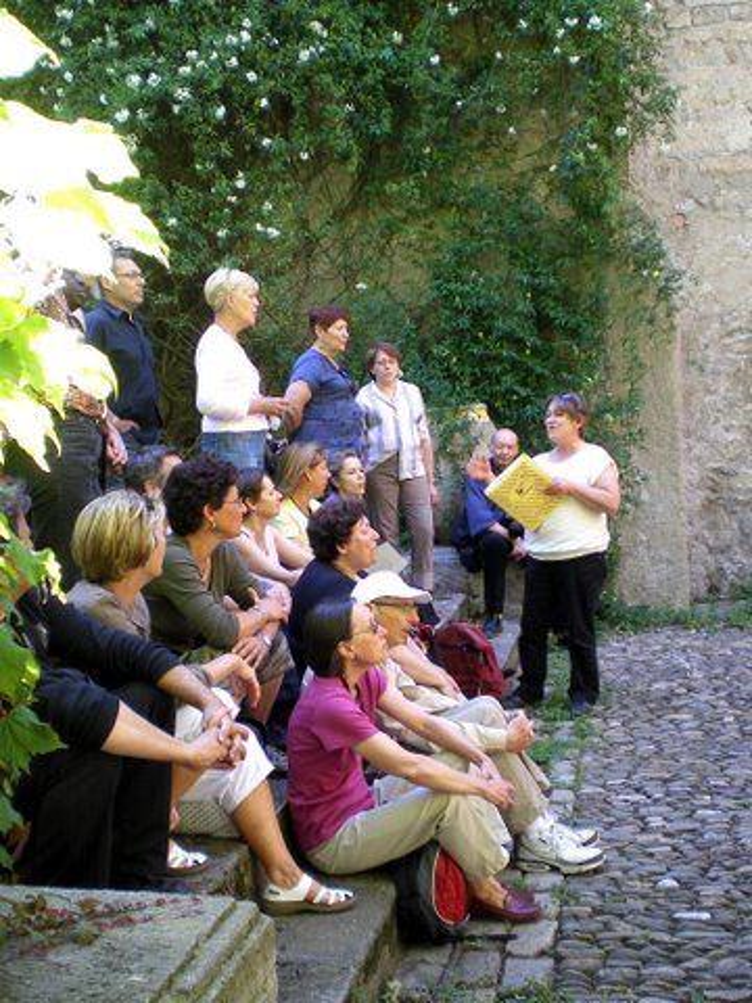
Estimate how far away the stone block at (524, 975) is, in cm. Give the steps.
Opposite edges: (503, 974), (553, 973)
Real span ≈ 14.9 cm
Apparent span = √((553 − 503)² + (974 − 973)²) = 50 px
Focal length ≈ 1610 px
Depth = focal length × real span ÷ apparent span = 1610 × 14.9 ÷ 50 = 479.8 cm
